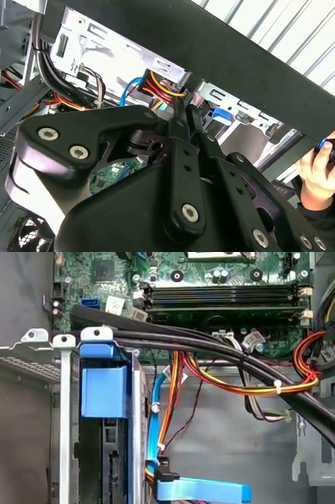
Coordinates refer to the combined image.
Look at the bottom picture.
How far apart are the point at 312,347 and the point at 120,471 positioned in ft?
0.706

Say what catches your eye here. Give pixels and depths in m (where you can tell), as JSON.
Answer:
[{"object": "disk", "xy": [105, 457], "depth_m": 0.178}, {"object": "blue flat cable", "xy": [204, 490]}]

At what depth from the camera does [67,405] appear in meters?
0.182

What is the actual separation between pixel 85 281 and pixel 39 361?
0.143 metres

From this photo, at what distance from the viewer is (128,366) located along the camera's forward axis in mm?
193

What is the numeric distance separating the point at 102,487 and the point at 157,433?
0.085m

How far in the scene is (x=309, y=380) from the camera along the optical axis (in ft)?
0.795

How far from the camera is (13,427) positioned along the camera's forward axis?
24.7 centimetres

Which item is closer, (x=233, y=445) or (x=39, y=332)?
(x=39, y=332)

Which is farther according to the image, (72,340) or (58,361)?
(58,361)

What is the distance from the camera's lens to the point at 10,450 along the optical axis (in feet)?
0.785

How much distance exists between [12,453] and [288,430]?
0.803ft

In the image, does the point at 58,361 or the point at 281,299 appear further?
the point at 281,299

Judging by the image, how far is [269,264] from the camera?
333mm

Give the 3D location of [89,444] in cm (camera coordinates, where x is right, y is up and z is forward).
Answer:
(-4.1, -3.5, 17.8)

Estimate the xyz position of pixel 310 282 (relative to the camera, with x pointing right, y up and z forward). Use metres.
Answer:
(0.134, 0.089, 0.332)

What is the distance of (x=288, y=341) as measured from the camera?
0.322 metres

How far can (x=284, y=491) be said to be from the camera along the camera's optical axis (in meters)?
0.318
